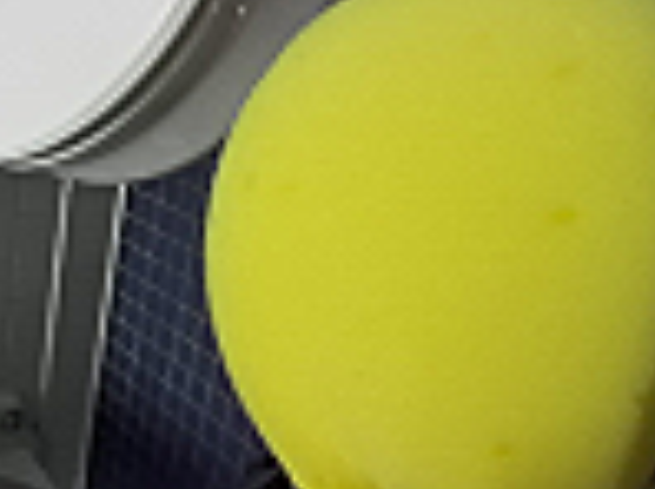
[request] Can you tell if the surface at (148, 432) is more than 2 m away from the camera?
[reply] No
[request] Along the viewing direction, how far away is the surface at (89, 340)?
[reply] 1.177 m
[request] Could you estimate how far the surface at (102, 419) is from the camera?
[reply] 1.214 m
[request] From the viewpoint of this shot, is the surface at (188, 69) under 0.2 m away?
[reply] No
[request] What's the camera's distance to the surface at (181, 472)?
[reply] 1.057 m
